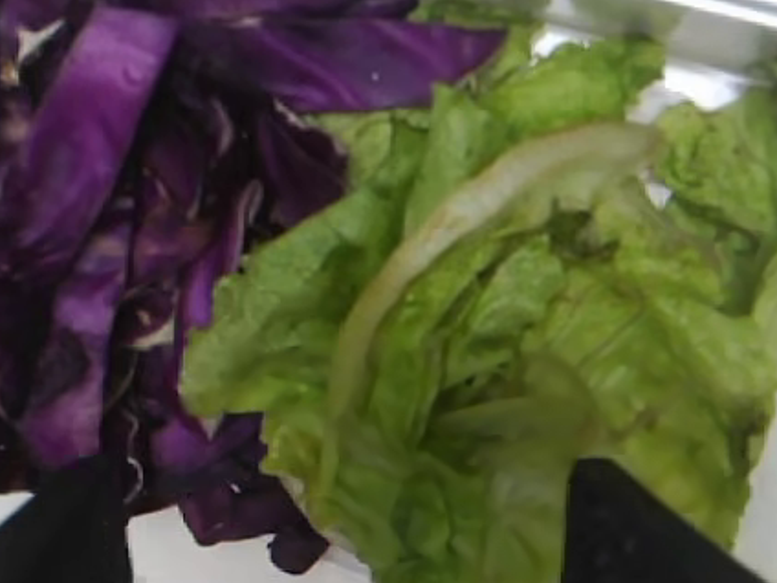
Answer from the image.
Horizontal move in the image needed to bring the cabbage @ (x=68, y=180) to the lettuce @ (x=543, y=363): right.
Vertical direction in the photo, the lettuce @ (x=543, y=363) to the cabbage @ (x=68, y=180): up.
